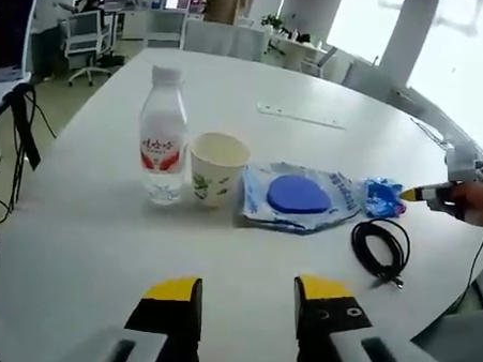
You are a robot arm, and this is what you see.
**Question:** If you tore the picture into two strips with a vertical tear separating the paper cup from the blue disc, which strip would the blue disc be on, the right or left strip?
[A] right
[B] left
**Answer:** A

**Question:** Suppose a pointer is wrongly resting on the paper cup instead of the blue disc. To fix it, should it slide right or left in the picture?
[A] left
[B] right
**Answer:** B

